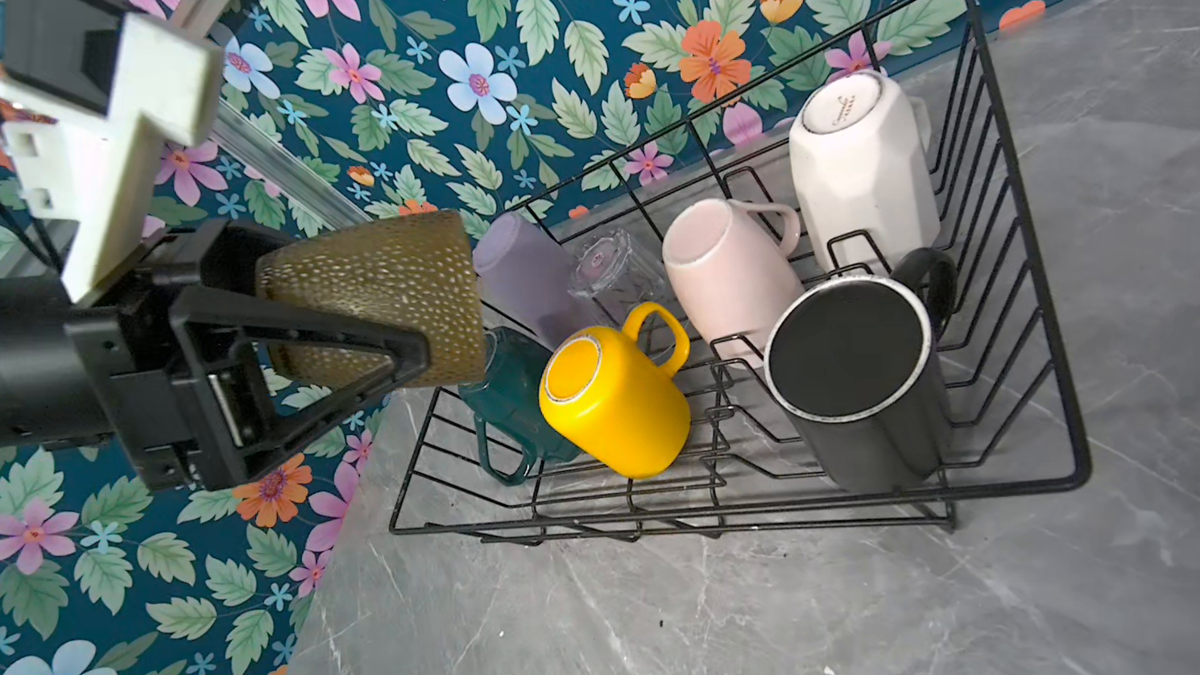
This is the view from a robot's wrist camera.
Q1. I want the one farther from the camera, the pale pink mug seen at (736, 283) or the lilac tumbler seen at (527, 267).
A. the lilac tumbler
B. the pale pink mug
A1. A

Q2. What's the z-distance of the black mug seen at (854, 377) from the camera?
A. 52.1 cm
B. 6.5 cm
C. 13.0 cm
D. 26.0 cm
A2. D

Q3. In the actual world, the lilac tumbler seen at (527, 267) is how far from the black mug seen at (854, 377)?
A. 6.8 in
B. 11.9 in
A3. B

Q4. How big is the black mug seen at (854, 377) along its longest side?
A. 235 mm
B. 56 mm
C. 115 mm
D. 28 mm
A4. C

